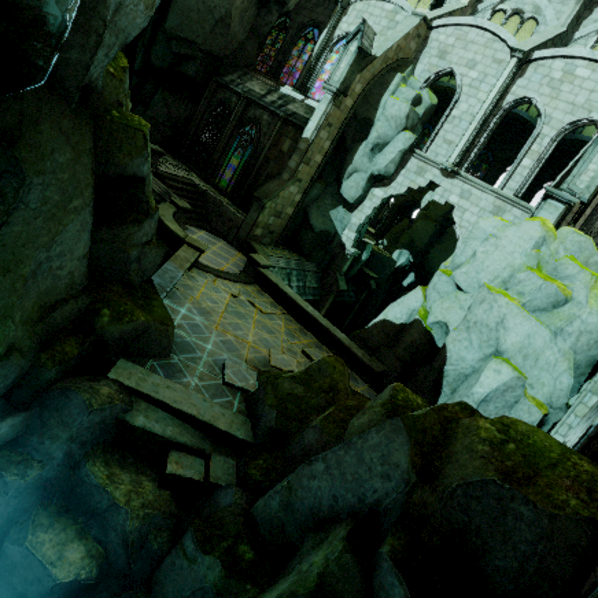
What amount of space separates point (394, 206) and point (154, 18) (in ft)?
83.4

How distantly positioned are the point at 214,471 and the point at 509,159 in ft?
116

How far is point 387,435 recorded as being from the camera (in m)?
7.12

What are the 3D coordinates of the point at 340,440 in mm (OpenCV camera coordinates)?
(813, 2721, 9016)

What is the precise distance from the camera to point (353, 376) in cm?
1718

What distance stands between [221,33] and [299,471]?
25388mm

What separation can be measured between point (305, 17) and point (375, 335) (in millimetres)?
22506

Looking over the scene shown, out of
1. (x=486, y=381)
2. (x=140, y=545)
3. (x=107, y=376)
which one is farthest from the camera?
(x=486, y=381)

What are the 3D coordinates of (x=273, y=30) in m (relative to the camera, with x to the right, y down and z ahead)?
(-1.87, -19.76, 30.13)

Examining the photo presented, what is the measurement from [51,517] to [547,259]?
1567 cm

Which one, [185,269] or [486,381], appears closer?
[486,381]

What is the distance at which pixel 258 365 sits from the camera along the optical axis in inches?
550

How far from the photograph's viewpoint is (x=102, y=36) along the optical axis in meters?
7.49

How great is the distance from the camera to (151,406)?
10.2 meters

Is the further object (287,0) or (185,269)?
(287,0)

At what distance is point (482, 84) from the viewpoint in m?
21.6

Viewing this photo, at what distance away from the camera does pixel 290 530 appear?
7.88 metres

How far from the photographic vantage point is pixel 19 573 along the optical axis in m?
8.31

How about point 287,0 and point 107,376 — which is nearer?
point 107,376

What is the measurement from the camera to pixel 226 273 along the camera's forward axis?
19.3 metres

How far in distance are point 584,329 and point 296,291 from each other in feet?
46.5

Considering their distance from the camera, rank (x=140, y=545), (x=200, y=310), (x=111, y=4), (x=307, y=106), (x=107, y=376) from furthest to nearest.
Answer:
(x=307, y=106)
(x=200, y=310)
(x=107, y=376)
(x=140, y=545)
(x=111, y=4)

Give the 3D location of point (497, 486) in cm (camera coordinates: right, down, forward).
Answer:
(270, 251, 640)
